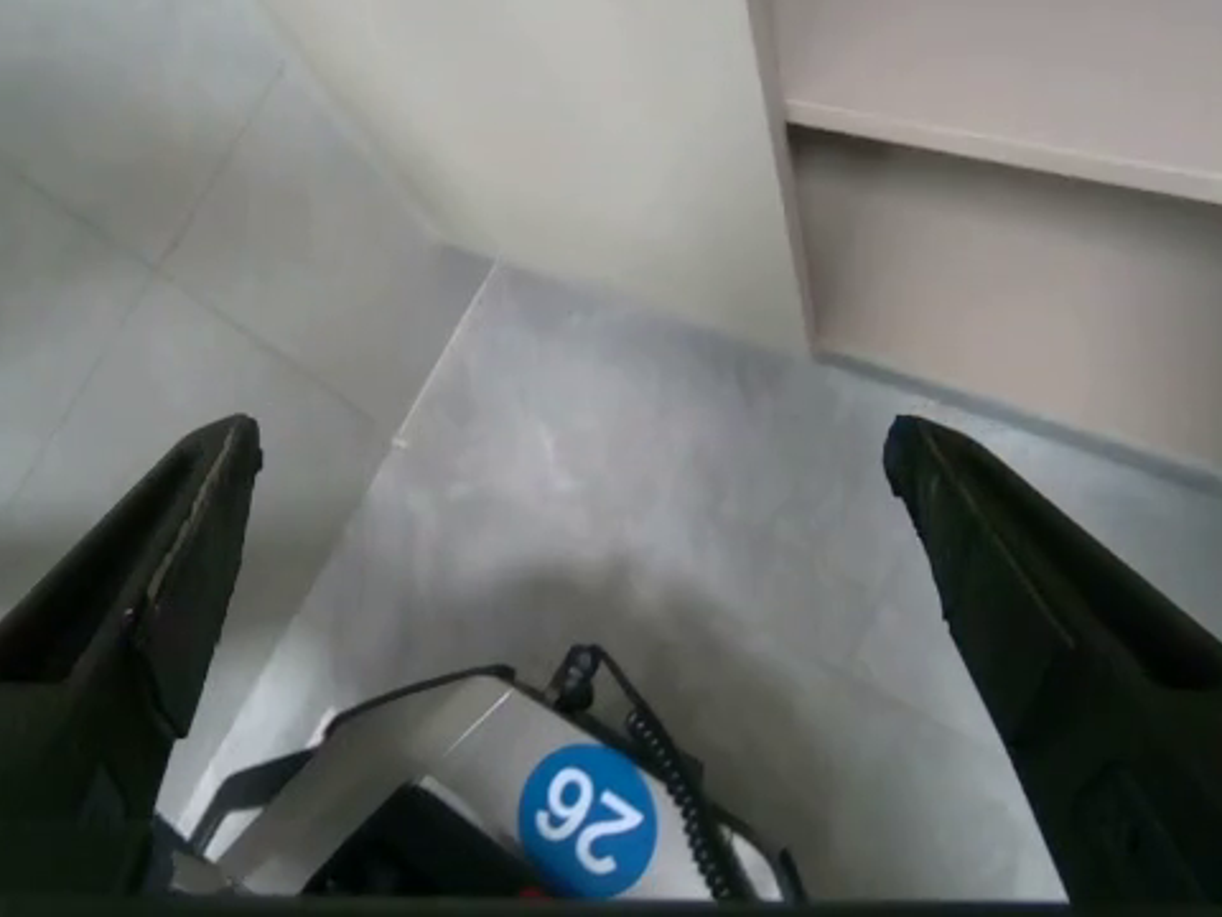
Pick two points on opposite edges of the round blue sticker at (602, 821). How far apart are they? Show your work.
Real size: about 9.3 cm
Edge pixels: (518, 821), (655, 821)
Size in the image = 655 - 518 = 137 px
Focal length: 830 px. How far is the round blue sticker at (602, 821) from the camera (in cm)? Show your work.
Distance = focal length * real size / size in the image = 830 * 9.3 / 137 = 56.3 cm
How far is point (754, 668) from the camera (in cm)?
78.4
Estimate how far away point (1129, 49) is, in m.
0.432
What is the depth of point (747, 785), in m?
0.759
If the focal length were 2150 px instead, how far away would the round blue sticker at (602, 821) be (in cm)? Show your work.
Distance = focal length * real size / size in the image = 2150 * 9.3 / 137 = 145.9 cm
